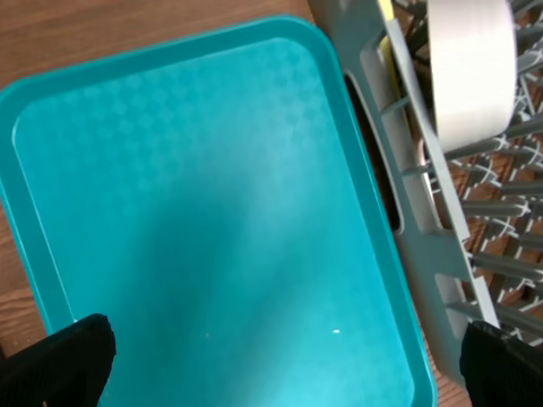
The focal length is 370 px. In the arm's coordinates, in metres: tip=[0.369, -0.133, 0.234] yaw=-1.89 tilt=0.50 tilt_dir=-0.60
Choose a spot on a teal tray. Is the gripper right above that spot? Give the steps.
Teal tray: at (175, 150)
Spot straight below the gripper: (247, 246)
Gap right in the picture ≈ -0.064 m
Gap up in the picture ≈ 0.084 m
Picture right, in the arm's axes = (cos(yaw), sin(yaw)) = (cos(-1.89), sin(-1.89)) = (-0.314, -0.949)
Picture up, in the arm's axes = (-sin(yaw), cos(yaw)) = (0.949, -0.314)
Move = gap right × picture right + gap up × picture up = -0.064 × (-0.314, -0.949) + 0.084 × (0.949, -0.314) = (0.100, 0.034) m
Target = tip + move = (0.369, -0.133) + (0.100, 0.034) = (0.469, -0.099) m
Distance to move = √(0.100² + 0.034²) = 0.106 m
Lined up (within 0.02 m)? 0.106 ≥ 0.02, so no
